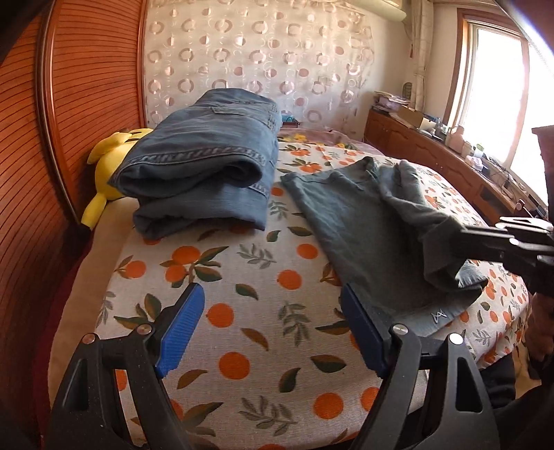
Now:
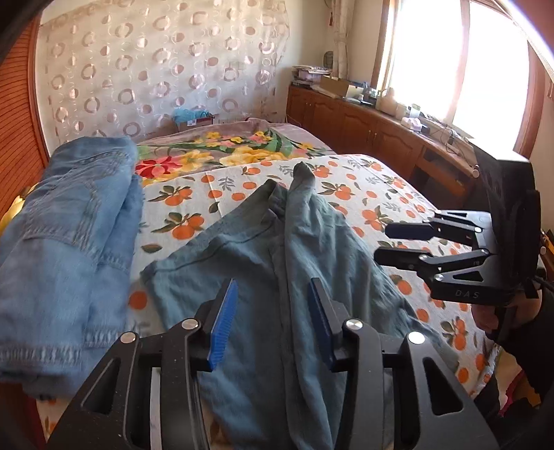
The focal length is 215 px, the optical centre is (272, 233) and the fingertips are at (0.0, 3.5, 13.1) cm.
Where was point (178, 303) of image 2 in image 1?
[309, 197]
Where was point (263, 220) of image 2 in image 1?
[362, 176]
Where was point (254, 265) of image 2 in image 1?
[360, 190]
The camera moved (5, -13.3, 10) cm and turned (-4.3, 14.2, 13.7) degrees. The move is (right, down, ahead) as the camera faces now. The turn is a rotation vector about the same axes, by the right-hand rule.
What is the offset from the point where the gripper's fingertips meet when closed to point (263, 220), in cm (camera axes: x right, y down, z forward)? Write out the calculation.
Match in image 1: (362, 176)
Lens distortion: too large to triangulate
Depth ≈ 25.2 cm
Right of the camera = (x − centre x) × depth ÷ focal length = (263 − 272) × 25.2 ÷ 215 = -1.1 cm
Down from the camera = (y − centre y) × depth ÷ focal length = (220 − 233) × 25.2 ÷ 215 = -1.5 cm
Offset = (right, down, depth) − fingertips = (-1.1, -1.5, 25.2) − (0.0, 3.5, 13.1) = (-1.1, -5.0, 12.1) cm
Between the fingers? no
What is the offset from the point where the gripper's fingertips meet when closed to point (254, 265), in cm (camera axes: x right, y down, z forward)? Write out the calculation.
Match in image 1: (360, 190)
Lens distortion: small
With the camera's turn undone = (360, 190) rotated by (4.3, -14.2, -13.7) degrees = (290, 163)
Parallax in y = 163 − 265 = -102 px
Pixels from centre = 163 − 233 = -70 px
Depth = (focal length × move down − pixels from centre × move ahead) ÷ parallax = (215 × (-13.3) − (-70) × 10) ÷ (-102) = (-2859.5 − (-700)) ÷ (-102) = -2159.5 ÷ (-102) = 21.2 cm
Right of the camera ≈ -1.7 cm
Down from the camera ≈ 3.3 cm
Offset = (right, down, depth) − fingertips = (-1.7, 3.3, 21.2) − (0.0, 3.5, 13.1) = (-1.7, -0.2, 8.1) cm
Between the fingers? no
